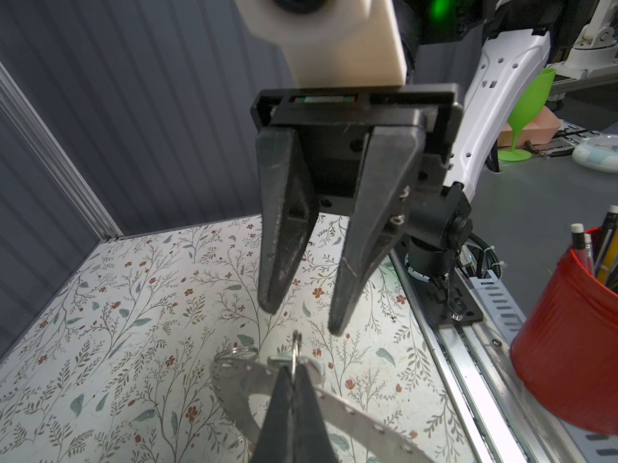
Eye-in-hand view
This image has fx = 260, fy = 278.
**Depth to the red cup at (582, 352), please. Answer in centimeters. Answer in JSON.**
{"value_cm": 24.1}

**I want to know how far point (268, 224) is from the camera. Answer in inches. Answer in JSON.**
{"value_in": 4.6}

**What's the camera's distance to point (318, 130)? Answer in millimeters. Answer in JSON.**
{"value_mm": 121}

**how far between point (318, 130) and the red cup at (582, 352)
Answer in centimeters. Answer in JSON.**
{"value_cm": 29.5}

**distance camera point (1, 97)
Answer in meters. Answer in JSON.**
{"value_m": 0.494}

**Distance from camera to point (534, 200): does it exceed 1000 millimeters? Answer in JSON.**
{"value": false}

